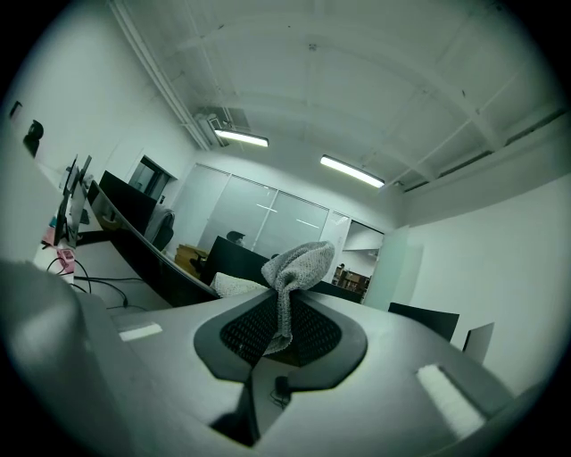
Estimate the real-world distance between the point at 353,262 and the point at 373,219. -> About 3.5 ft.
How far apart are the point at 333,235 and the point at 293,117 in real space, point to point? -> About 7.7 ft.
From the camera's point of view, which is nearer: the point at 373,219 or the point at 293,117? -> The point at 293,117.
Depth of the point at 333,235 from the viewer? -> About 8.6 ft.
